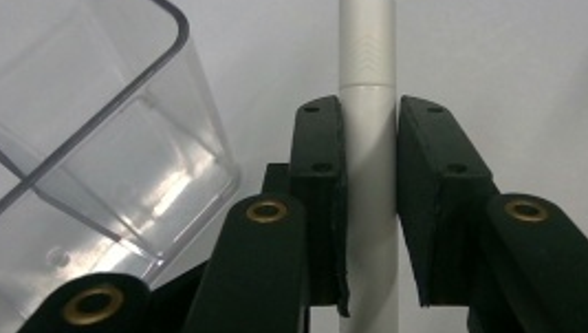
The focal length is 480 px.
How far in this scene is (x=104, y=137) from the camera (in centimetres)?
9.5

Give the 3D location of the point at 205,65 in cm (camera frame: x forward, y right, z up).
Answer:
(19.9, -3.6, 4.2)

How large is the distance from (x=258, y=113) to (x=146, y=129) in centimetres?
8.7

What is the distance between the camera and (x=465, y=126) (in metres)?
0.18

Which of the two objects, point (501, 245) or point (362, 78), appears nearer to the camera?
point (501, 245)

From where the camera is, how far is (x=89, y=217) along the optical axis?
0.11 m

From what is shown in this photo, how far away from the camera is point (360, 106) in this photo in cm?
9.1

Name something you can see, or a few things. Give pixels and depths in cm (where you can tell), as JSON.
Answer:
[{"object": "white pen", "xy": [371, 117], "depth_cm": 9.0}, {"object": "clear plastic bin", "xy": [36, 170]}]

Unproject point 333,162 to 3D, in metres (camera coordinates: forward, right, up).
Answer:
(0.079, 0.007, 0.001)

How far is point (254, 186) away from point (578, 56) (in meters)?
0.15

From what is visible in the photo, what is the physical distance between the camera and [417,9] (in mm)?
206

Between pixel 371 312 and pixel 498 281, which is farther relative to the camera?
pixel 371 312

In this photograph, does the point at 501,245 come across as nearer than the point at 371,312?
Yes

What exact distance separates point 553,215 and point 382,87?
38mm

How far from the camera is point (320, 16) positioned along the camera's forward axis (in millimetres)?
206

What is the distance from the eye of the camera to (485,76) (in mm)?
192

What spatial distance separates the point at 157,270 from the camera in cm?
16.7

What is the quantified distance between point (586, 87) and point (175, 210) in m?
0.17
